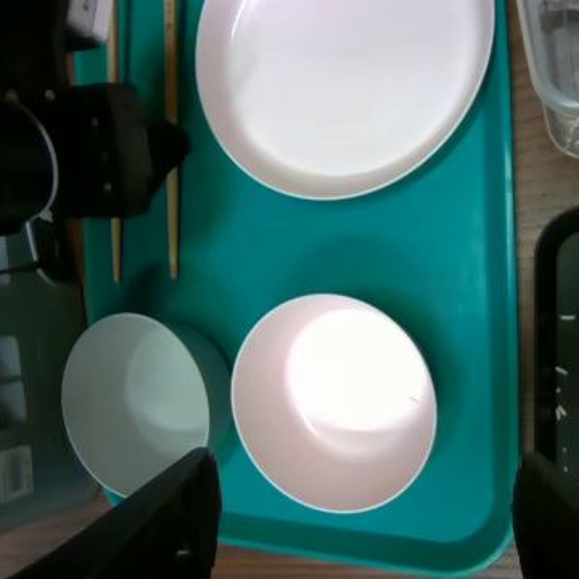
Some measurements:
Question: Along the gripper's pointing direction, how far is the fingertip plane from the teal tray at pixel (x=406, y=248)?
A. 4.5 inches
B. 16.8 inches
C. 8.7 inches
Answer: C. 8.7 inches

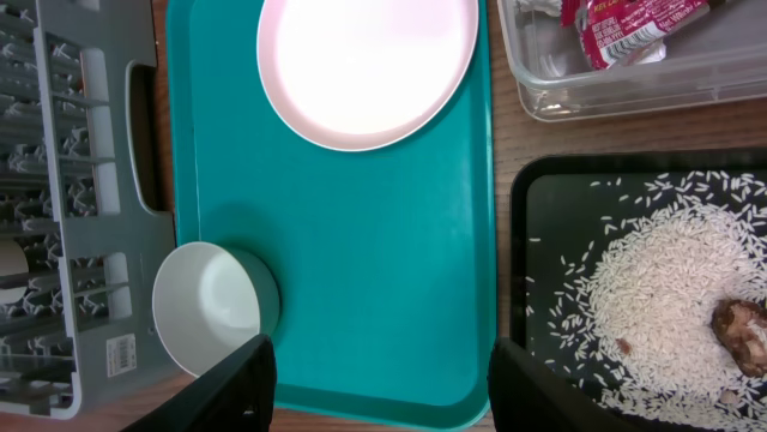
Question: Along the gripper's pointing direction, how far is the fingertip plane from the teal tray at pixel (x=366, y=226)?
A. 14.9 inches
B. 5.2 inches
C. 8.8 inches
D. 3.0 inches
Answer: C. 8.8 inches

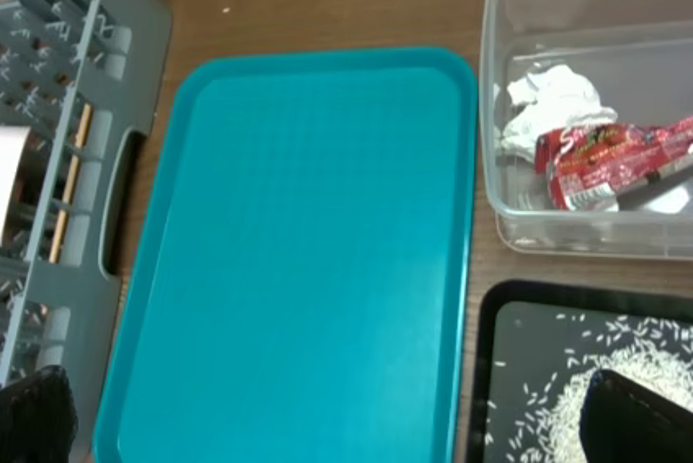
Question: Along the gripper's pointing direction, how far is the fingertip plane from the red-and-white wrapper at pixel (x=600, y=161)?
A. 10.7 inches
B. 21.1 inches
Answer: A. 10.7 inches

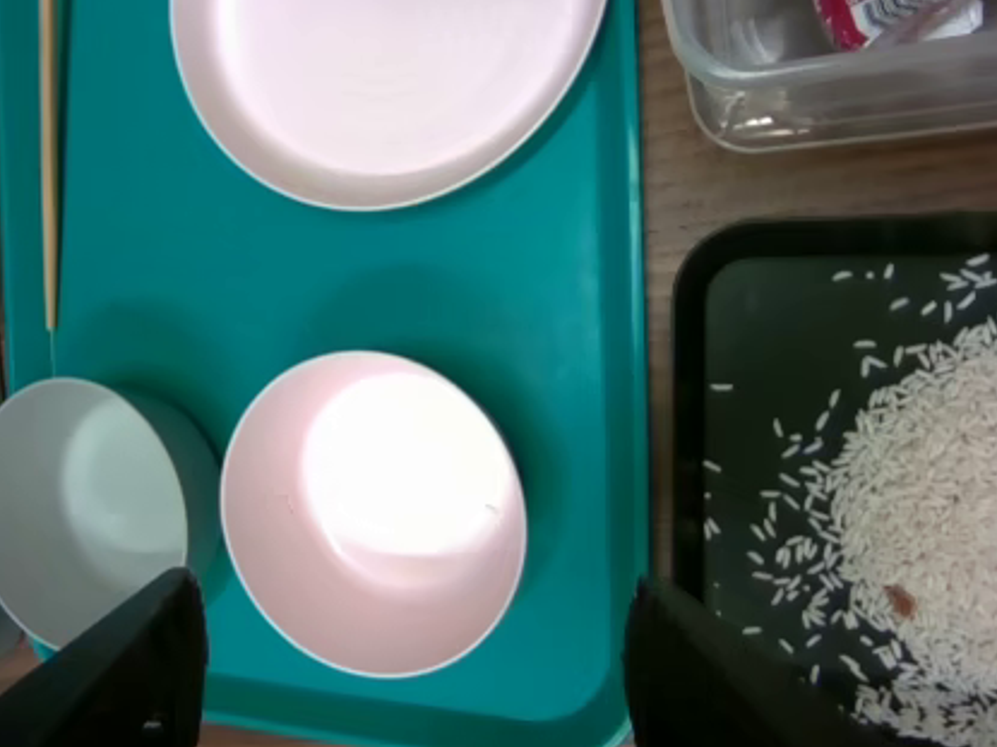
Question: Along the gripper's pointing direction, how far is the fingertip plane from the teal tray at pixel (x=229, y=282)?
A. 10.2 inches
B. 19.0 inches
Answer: A. 10.2 inches

